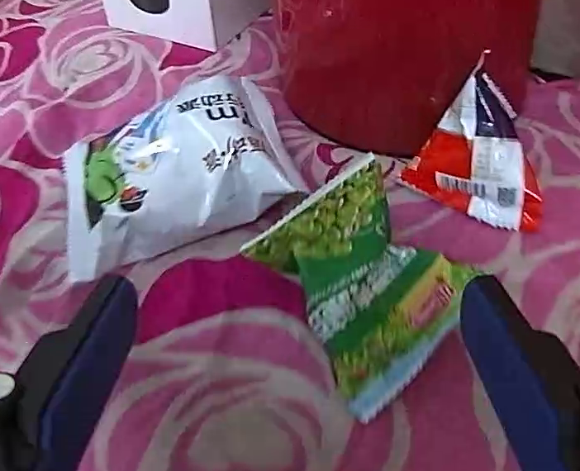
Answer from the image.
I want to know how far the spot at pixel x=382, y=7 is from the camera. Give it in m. Its depth is about 0.181m.
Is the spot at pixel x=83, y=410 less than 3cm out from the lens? No
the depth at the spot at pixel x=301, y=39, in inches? Approximately 8.5in.
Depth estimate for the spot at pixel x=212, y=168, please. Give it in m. It's roughly 0.184m from the lens.
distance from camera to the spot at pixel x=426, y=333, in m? Roughly 0.153m.
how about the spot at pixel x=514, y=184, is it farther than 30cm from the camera No
